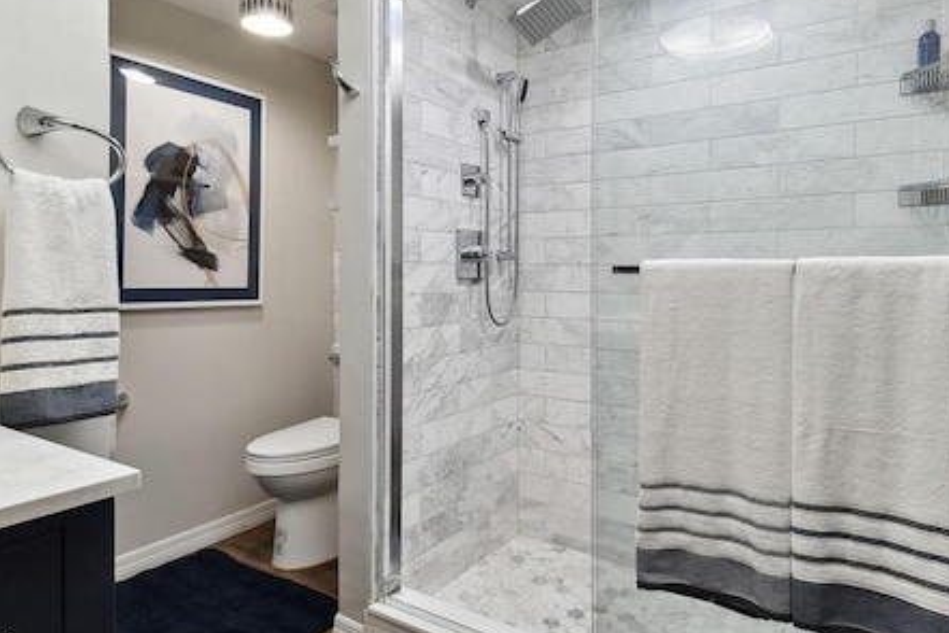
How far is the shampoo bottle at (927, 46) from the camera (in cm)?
160.8
